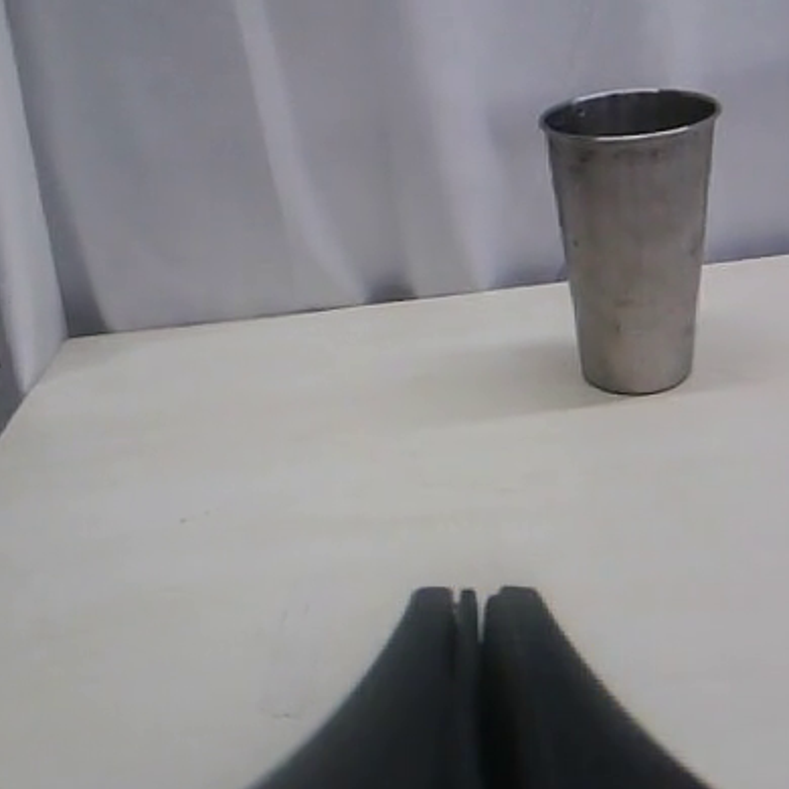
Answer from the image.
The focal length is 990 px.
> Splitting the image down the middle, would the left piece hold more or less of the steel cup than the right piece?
Less
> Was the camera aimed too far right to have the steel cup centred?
No
